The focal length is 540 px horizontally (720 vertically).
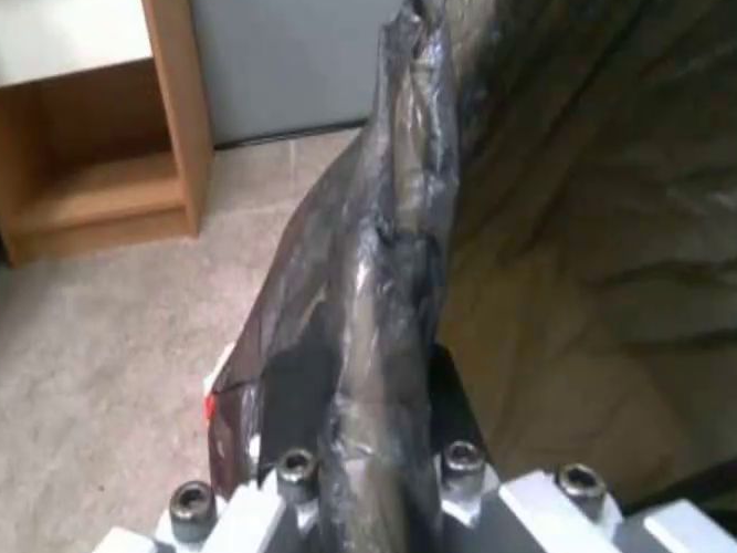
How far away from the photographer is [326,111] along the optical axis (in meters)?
1.330

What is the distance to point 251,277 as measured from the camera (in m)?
0.957

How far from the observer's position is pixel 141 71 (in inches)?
46.93

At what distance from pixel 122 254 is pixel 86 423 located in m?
0.357

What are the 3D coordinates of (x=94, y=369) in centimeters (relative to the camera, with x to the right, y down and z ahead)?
(-43.4, 11.0, 80.9)

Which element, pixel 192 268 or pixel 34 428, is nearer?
pixel 34 428

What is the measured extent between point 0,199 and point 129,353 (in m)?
0.399

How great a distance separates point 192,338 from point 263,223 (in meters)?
0.284

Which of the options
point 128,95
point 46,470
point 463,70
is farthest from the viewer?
point 128,95

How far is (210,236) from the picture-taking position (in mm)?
1056

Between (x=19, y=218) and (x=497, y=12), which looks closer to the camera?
(x=497, y=12)

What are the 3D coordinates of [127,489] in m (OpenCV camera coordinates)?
(-0.312, 0.207, 0.661)

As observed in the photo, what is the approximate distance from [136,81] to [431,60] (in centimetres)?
123.1

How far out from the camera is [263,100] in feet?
4.231

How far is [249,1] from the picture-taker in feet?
3.917

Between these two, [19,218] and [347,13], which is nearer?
[19,218]

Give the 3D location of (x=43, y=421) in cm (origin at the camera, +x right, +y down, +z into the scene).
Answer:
(-47.9, 16.0, 74.0)

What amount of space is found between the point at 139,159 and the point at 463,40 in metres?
1.168

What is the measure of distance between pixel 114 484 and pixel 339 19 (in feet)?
2.955

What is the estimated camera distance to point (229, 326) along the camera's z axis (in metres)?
0.870

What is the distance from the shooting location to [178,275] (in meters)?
0.968

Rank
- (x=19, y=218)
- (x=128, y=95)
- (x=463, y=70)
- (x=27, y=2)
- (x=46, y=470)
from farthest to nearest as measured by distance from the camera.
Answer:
(x=128, y=95) > (x=19, y=218) > (x=27, y=2) > (x=46, y=470) > (x=463, y=70)

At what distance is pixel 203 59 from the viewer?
122.6 cm
